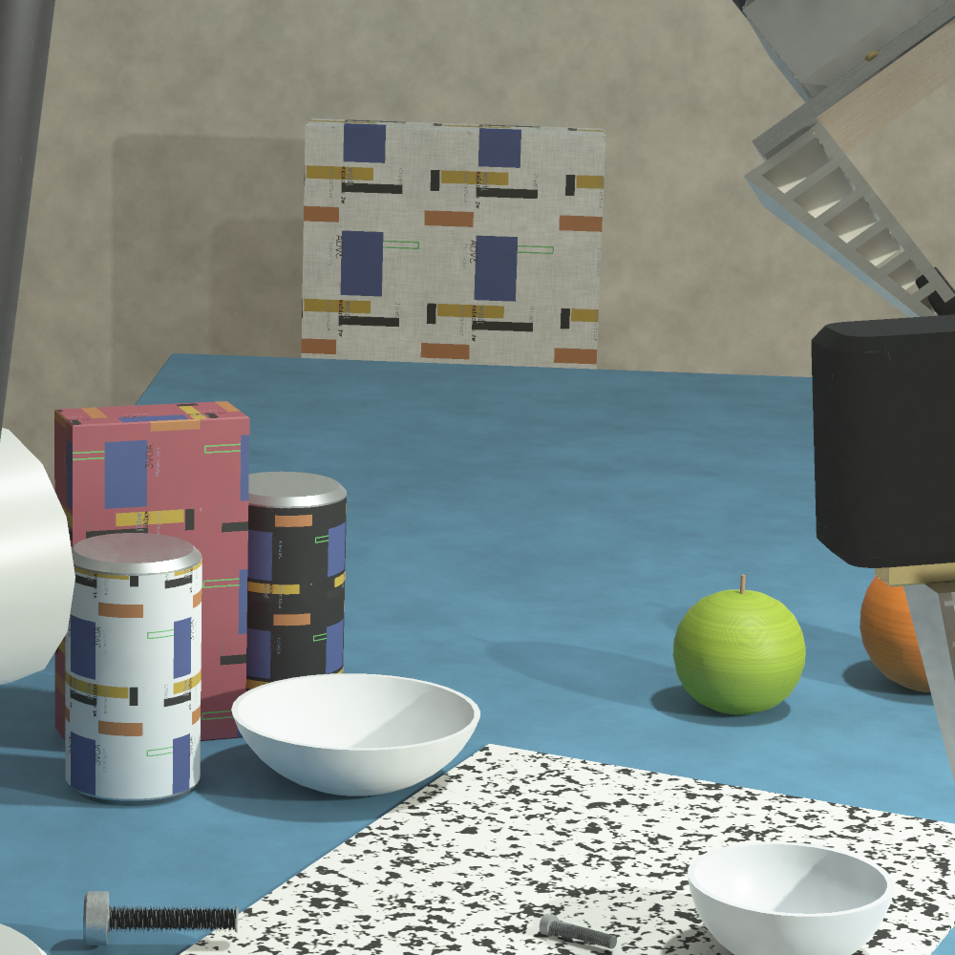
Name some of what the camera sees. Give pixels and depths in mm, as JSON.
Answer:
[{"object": "bowl", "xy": [789, 891], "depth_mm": 1325}, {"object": "bolt", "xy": [147, 919], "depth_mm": 1279}]

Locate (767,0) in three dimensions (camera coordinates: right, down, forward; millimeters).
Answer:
(77, -126, 794)

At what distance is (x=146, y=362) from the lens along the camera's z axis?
4508 mm

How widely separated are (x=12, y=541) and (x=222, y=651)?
446mm

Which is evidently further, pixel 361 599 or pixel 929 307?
pixel 361 599

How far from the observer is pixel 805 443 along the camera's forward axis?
229.5 centimetres

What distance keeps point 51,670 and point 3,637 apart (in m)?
0.558

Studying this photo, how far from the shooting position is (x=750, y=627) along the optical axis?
159.8 centimetres

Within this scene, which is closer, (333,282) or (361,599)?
(361,599)

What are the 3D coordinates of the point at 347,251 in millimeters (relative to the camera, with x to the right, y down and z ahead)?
(-160, -278, 3695)

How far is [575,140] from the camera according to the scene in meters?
3.653

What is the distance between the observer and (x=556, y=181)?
3.665m

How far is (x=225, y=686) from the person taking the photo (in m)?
1.555

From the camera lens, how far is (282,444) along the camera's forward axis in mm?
2236

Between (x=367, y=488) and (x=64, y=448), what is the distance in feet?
2.004

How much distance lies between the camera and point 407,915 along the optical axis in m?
1.326

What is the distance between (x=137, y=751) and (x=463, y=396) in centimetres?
100.8

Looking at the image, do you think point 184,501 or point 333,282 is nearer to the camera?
point 184,501
